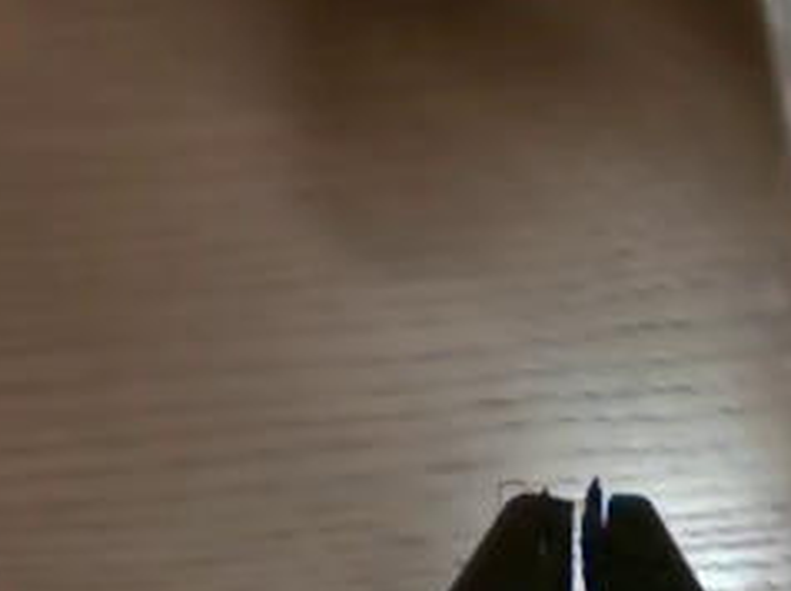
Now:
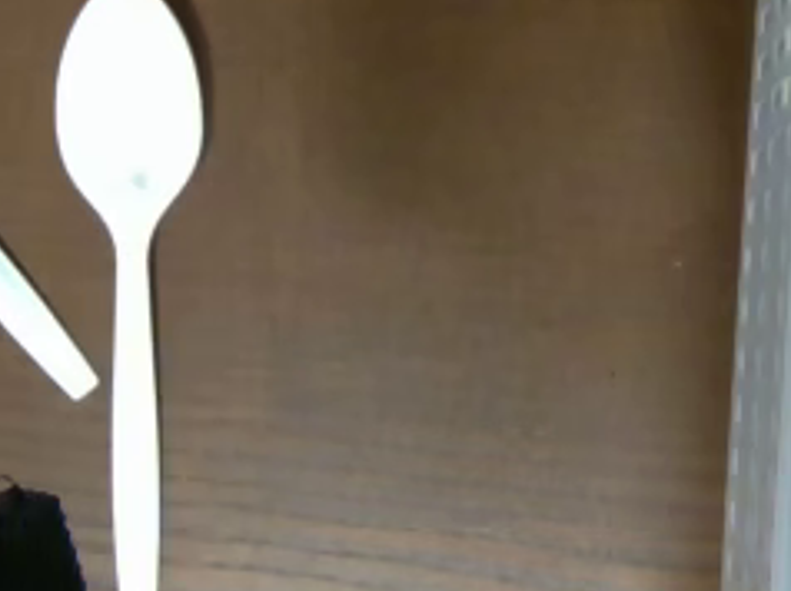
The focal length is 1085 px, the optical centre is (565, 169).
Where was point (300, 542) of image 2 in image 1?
out of view
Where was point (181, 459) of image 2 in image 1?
out of view
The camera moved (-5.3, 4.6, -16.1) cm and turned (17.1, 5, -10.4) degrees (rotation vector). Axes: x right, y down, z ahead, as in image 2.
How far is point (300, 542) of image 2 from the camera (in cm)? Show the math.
In image 1: out of view, so can't triangulate
Depth by eye ≈ 28.7 cm
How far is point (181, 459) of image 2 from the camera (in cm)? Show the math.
In image 1: out of view, so can't triangulate
Depth by eye ≈ 28.6 cm
